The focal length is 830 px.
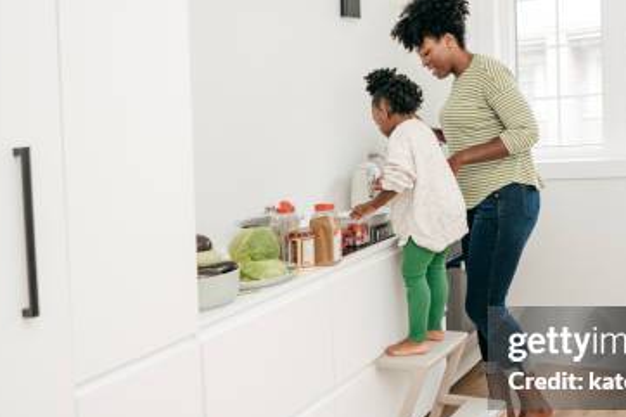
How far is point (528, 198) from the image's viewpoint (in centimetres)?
281

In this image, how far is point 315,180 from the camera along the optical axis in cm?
331

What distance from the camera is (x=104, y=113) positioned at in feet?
5.20

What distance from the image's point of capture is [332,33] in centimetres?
343

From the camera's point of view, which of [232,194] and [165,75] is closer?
[165,75]

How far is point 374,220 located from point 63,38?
5.24 feet

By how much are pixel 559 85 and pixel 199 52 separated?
1832mm

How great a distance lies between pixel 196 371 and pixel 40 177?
23.4 inches

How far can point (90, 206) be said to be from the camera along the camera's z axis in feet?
5.08

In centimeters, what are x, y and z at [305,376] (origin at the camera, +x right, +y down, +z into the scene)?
(-2, 46, 225)

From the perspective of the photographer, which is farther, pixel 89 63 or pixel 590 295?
pixel 590 295

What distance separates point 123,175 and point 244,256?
2.32ft

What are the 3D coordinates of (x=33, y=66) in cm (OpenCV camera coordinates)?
(-46, -23, 143)

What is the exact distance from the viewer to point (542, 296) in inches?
148

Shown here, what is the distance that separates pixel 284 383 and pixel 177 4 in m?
0.98

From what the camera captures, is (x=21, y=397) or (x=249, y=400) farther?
(x=249, y=400)

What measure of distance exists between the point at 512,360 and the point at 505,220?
20.5 inches

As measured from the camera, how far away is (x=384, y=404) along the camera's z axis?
271cm

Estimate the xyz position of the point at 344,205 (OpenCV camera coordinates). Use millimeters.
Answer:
(137, -14, 3524)

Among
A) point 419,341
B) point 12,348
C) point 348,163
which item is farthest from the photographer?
point 348,163

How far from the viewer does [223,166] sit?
2.80 metres

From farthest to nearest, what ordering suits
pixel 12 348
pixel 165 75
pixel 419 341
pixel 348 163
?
pixel 348 163, pixel 419 341, pixel 165 75, pixel 12 348

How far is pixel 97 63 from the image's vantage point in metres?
1.57
